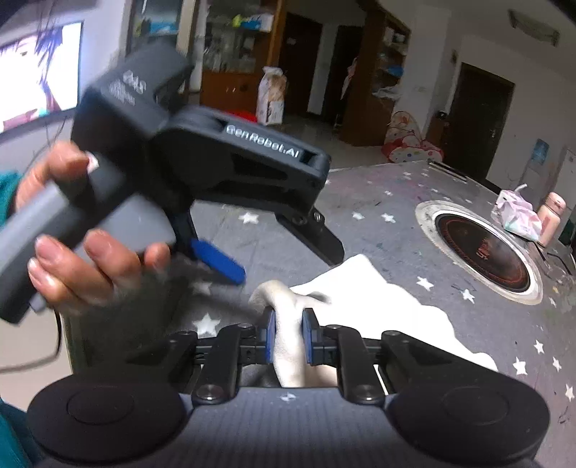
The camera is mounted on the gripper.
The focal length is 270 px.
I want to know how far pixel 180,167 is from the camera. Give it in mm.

121 mm.

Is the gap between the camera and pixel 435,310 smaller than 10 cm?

Nope.

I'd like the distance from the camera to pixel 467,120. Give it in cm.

342.6 cm.

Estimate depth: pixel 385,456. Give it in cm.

3.5 cm.

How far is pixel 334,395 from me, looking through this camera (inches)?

2.2 in.

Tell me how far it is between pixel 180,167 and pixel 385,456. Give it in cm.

13.6 cm.

